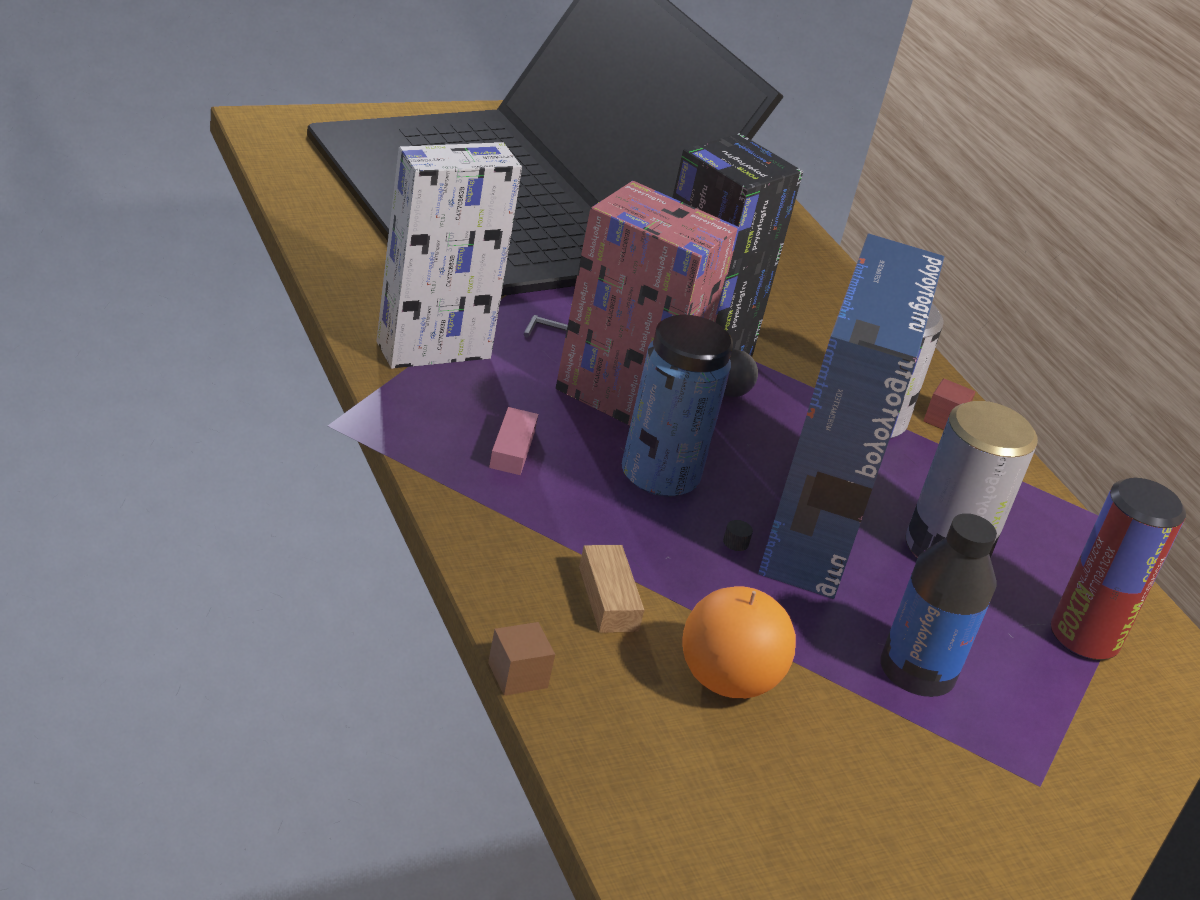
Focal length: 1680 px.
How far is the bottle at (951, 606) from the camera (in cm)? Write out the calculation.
Actual span ≈ 5.4 cm
Edges: (906, 589), (982, 619)
Apparent span = √((982 − 906)² + (619 − 589)²) = 82 px
Depth = focal length × actual span ÷ apparent span = 1680 × 5.4 ÷ 82 = 110.6 cm
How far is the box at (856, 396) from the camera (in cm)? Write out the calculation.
Actual span ≈ 26.0 cm
Edges: (794, 585), (907, 245)
Apparent span = √((907 − 794)² + (585 − 245)²) = 358 px
Depth = focal length × actual span ÷ apparent span = 1680 × 26.0 ÷ 358 = 122.0 cm
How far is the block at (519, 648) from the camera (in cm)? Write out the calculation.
Actual span ≈ 4.3 cm
Edges: (516, 625), (527, 691)
Apparent span = √((527 − 516)² + (691 − 625)²) = 67 px
Depth = focal length × actual span ÷ apparent span = 1680 × 4.3 ÷ 67 = 107.8 cm
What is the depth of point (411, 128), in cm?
167.5
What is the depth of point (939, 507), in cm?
124.1
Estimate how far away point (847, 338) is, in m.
1.106
